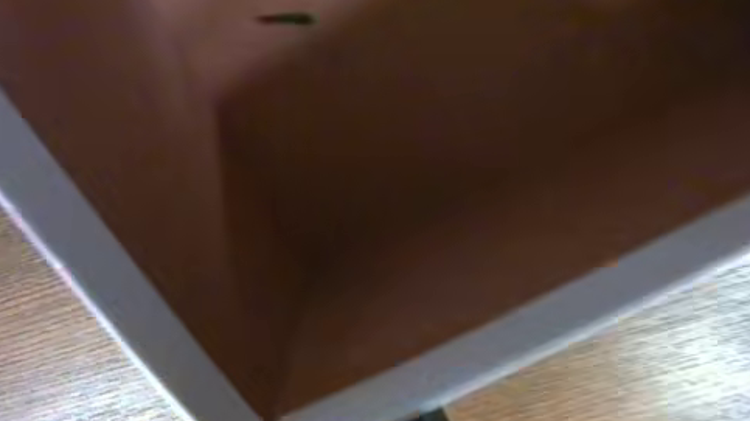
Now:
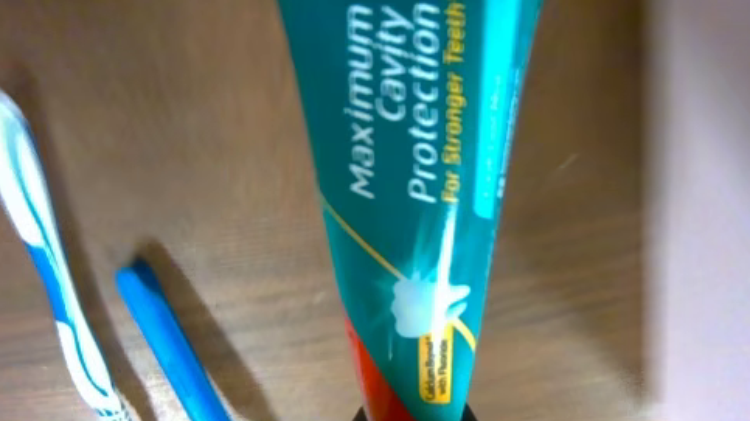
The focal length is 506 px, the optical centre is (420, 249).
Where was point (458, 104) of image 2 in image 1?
out of view
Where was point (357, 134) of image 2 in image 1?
moved
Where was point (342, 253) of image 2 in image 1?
moved
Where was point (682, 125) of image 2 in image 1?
out of view
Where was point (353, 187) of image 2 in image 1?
moved
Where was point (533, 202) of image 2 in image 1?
out of view
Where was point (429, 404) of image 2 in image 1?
moved
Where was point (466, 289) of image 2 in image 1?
moved
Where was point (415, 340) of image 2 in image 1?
moved
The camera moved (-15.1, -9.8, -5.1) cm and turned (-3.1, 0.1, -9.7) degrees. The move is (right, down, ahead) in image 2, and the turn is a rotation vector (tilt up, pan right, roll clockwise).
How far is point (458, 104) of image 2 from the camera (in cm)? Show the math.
In image 1: out of view, so can't triangulate
Depth ≈ 5.7 cm
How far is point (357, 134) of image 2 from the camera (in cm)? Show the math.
In image 1: it moved, so can't triangulate
Depth ≈ 5.8 cm
